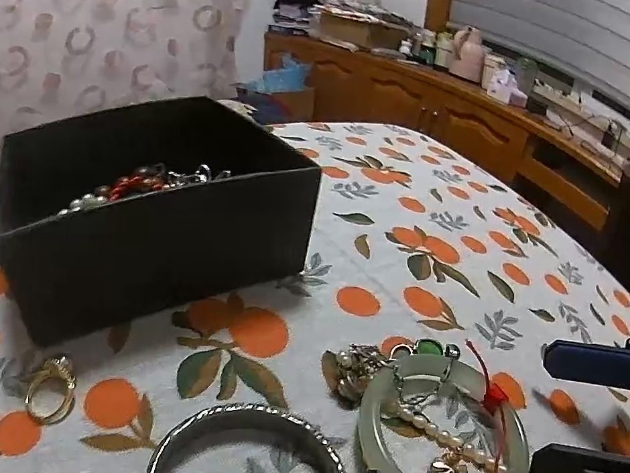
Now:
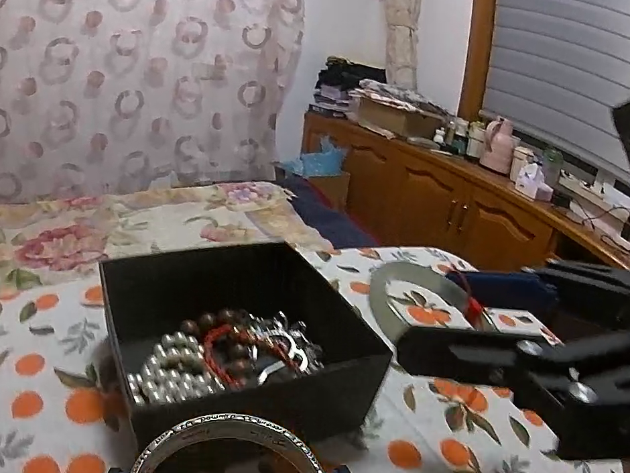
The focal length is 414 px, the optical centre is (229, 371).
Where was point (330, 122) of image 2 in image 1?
[290, 40]
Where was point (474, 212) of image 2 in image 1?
[445, 118]
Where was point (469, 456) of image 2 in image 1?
[441, 307]
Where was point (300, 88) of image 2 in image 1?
[258, 10]
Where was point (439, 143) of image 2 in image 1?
[405, 54]
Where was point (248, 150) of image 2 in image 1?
[207, 74]
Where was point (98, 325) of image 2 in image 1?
hidden
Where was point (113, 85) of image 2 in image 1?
[62, 25]
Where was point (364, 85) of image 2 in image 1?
[324, 1]
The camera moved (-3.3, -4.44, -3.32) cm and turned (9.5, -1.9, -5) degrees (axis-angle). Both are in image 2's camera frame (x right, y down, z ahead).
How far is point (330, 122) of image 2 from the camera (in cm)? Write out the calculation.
Match in image 1: (290, 40)
Lens distortion: too large to triangulate
Estimated depth ≈ 181.1 cm
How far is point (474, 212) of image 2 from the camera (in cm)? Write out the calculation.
Match in image 1: (445, 118)
Lens distortion: too large to triangulate
Estimated depth ≈ 122.7 cm
